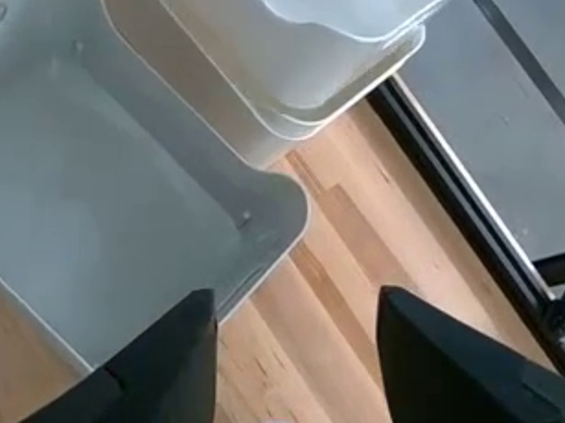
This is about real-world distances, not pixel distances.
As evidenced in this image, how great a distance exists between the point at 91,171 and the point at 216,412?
181mm

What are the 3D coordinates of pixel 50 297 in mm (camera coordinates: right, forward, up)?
(-145, 364, -54)

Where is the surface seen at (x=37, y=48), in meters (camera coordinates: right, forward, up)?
(-0.155, 0.366, 0.103)

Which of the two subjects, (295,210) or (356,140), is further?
(356,140)

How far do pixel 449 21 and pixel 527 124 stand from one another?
37.3 centimetres

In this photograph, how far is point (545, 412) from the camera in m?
0.07

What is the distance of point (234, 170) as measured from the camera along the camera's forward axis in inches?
14.69

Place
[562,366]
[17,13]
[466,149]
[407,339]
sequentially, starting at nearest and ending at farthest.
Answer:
[407,339] < [17,13] < [562,366] < [466,149]

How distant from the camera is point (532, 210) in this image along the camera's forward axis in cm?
166.9

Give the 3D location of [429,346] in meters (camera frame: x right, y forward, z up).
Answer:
(0.020, 0.084, -0.019)

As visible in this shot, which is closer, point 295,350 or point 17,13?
point 17,13

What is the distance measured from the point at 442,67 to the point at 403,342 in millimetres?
1725

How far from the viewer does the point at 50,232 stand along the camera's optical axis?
0.38 metres

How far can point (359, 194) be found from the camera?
1.566 feet

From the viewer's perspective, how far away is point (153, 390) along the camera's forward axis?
0.216ft

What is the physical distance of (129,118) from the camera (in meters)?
0.42

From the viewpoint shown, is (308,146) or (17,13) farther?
(308,146)

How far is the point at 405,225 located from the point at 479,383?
42.0 cm

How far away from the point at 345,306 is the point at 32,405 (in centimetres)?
22.2

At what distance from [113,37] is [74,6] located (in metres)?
0.03

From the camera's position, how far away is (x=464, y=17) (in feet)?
5.91

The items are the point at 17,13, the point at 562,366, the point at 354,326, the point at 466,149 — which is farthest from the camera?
the point at 466,149

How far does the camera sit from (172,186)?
41.7cm
